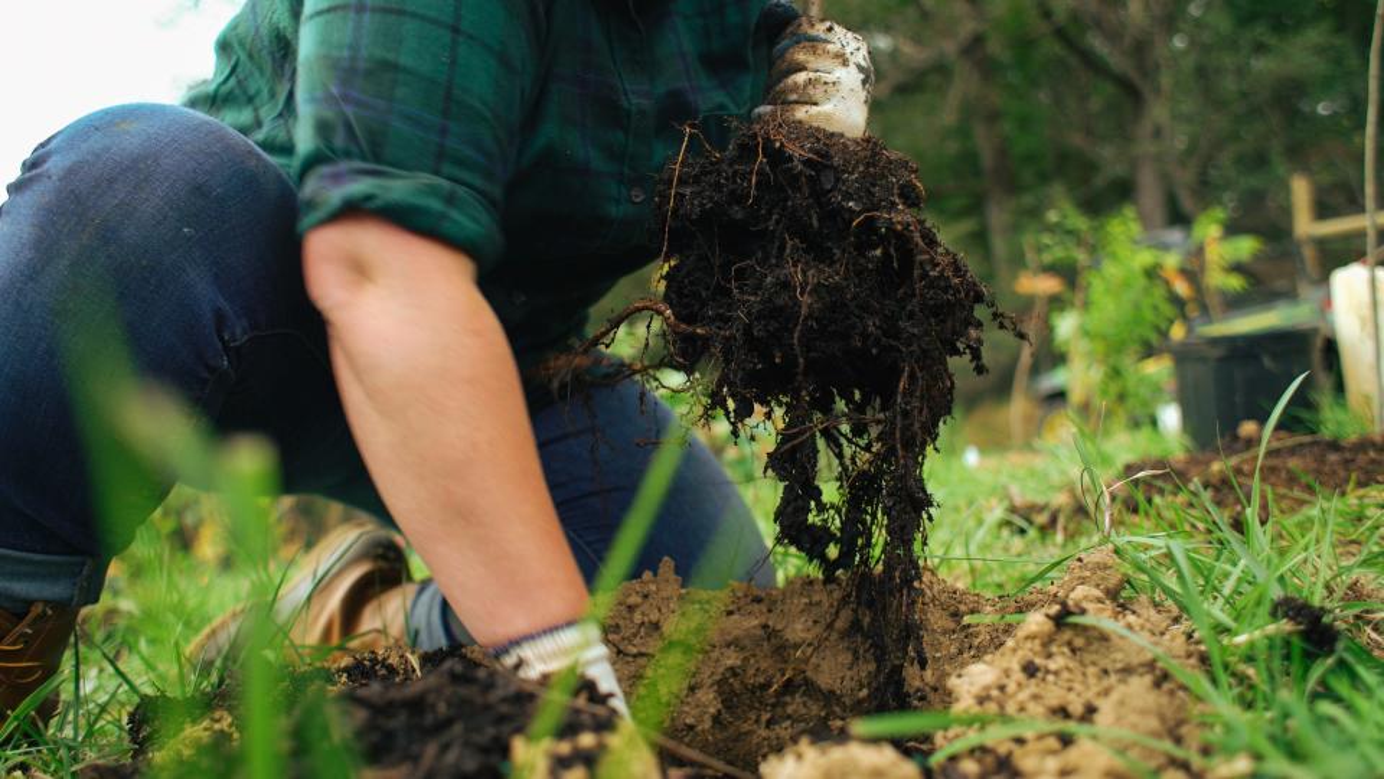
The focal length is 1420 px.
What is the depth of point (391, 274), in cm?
84.6
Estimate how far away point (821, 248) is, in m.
0.92
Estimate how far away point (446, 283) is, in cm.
84.9
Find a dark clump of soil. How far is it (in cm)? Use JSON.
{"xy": [825, 344], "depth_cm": 90.4}
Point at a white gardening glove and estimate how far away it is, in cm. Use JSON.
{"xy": [565, 657], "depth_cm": 82.0}
